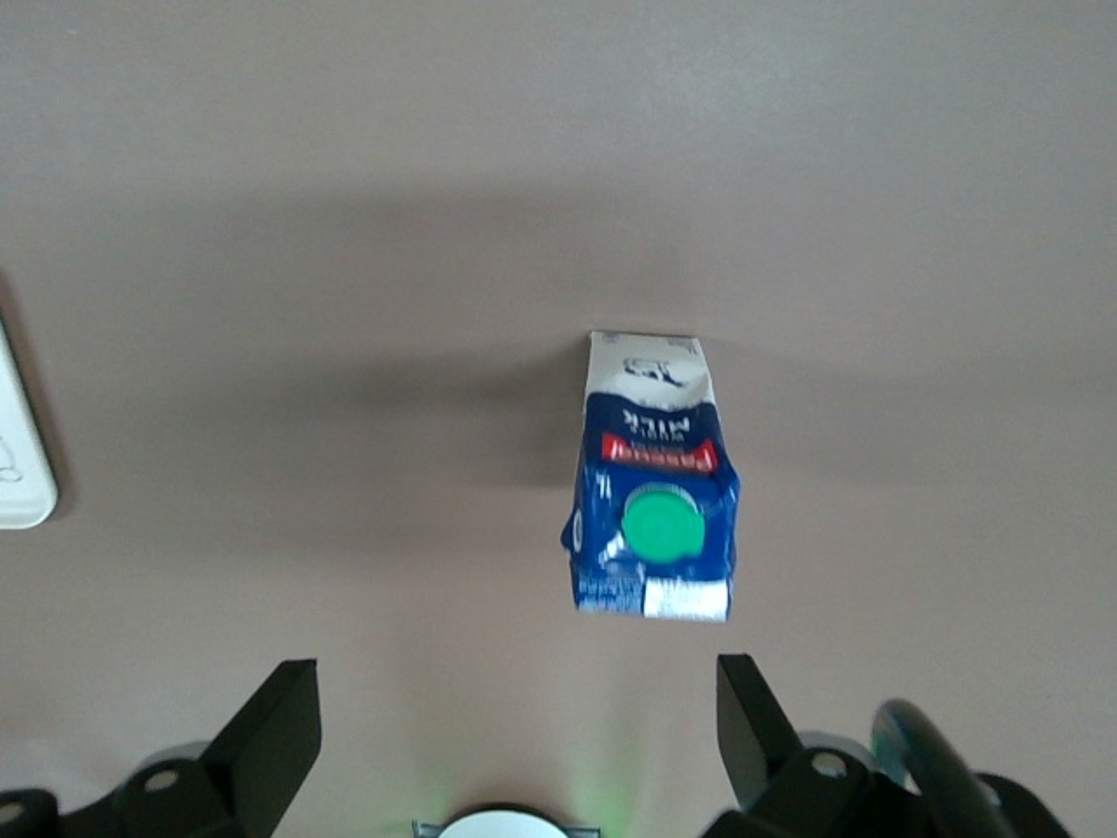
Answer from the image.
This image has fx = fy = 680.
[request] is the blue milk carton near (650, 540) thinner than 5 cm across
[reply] No
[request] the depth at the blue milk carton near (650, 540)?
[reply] 29.6 cm
